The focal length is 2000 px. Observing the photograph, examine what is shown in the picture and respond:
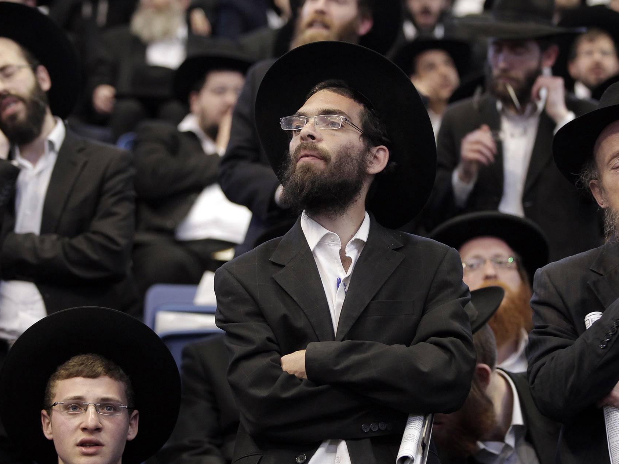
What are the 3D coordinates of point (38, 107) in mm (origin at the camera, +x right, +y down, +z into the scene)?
(-1421, -655, 10510)

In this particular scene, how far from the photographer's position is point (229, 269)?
7.23 m

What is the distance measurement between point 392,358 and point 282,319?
595 mm

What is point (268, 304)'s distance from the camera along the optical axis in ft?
23.0

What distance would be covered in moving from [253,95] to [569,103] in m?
2.14

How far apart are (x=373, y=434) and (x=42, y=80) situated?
4766 millimetres

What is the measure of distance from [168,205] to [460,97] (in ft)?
7.90

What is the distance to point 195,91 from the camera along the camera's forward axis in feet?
54.1

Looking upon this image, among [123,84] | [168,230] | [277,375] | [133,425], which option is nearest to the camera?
[277,375]

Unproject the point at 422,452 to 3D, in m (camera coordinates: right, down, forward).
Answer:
(0.37, 0.73, 6.60)

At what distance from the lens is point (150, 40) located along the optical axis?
19145 millimetres

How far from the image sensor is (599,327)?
6.62 meters

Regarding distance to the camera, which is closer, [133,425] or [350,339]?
[350,339]

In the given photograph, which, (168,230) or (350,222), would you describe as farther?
(168,230)

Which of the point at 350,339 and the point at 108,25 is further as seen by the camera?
the point at 108,25

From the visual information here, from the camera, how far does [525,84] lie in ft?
38.8

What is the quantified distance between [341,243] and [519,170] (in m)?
4.27

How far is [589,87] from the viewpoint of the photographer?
15.4 metres

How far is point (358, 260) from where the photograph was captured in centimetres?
723

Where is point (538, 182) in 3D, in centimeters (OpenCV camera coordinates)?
(131, -28, 1137)

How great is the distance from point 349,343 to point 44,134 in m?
4.37

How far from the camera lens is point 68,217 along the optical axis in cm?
1012

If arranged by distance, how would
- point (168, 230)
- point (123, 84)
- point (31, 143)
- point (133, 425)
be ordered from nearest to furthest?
point (133, 425), point (31, 143), point (168, 230), point (123, 84)
